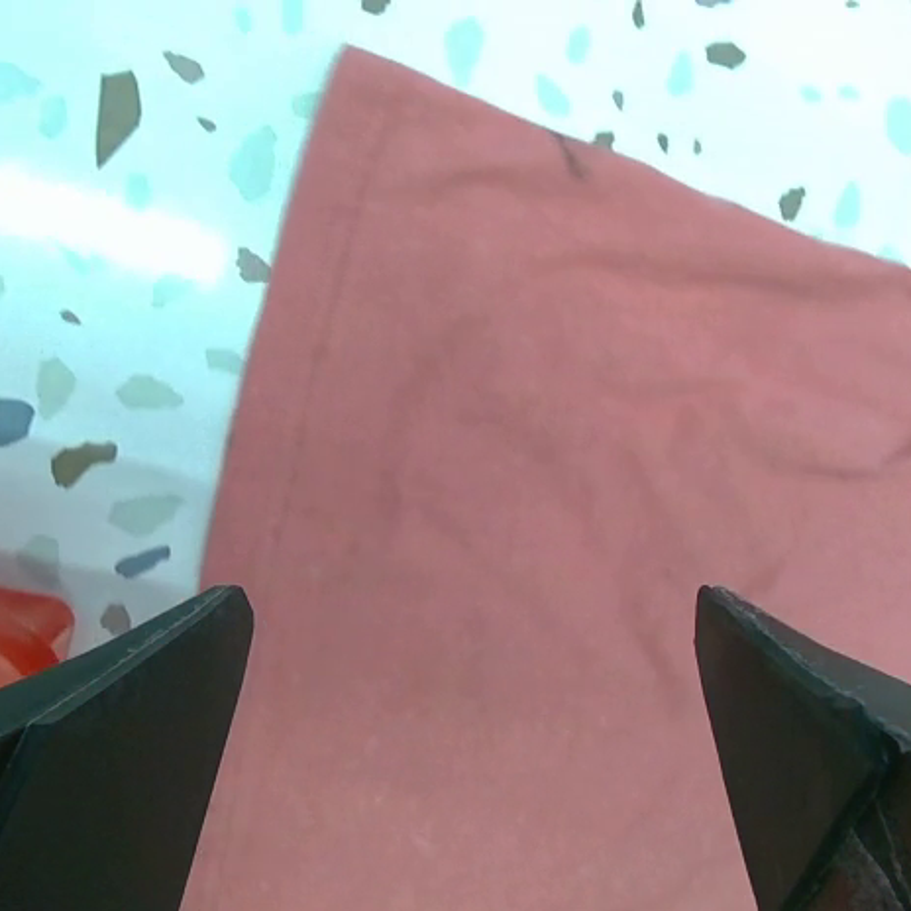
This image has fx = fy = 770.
1. In order to align with the red cloth @ (562, 391), should the arm translate left or right? Tell me briefly.
Right, judging by the image.
2. How far does the hand have to reach forward to get level with the red cloth @ (562, 391)? Tell me briefly.
Close to 4 inches.
